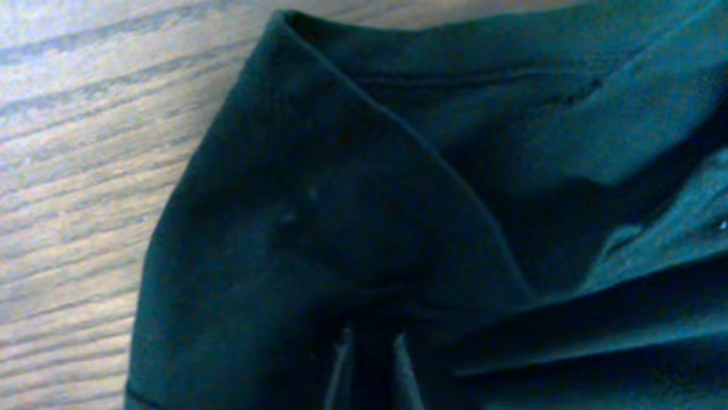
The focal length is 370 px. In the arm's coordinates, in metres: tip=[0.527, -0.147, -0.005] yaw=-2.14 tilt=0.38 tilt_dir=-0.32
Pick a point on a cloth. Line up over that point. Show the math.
Cloth: pixel (453, 183)
Spot straight below the gripper: (366, 322)
Error right in the picture ≈ 0.022 m
Error up in the picture ≈ 0.039 m
Picture right, in the arm's axes = (cos(yaw), sin(yaw)) = (cos(-2.14), sin(-2.14)) = (-0.539, -0.842)
Picture up, in the arm's axes = (-sin(yaw), cos(yaw)) = (0.842, -0.539)
Move = error right × picture right + error up × picture up = 0.022 × (-0.539, -0.842) + 0.039 × (0.842, -0.539) = (0.021, -0.040) m
New position = tip + move = (0.527, -0.147) + (0.021, -0.040) = (0.548, -0.187) m
Length of the move = √(0.021² + (-0.040)²) = 0.045 m
Lined up to begin with (within 0.02 m)? 0.045 ≥ 0.02, so no
